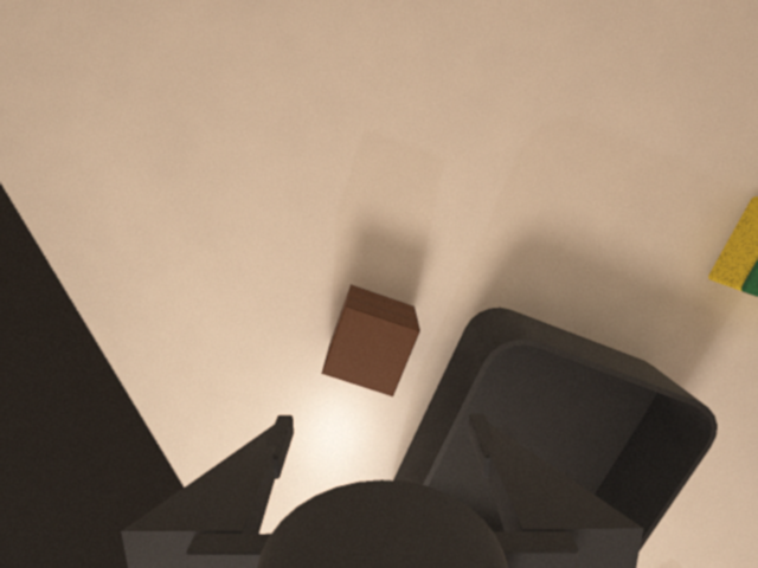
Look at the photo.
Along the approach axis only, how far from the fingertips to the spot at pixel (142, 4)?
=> 176 millimetres
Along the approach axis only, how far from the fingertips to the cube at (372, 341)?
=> 128 millimetres
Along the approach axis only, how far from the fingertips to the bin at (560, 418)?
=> 178 millimetres
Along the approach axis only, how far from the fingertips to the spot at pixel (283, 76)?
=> 177 millimetres
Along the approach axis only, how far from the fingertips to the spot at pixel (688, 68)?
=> 177 millimetres
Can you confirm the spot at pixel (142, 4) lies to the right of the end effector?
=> no
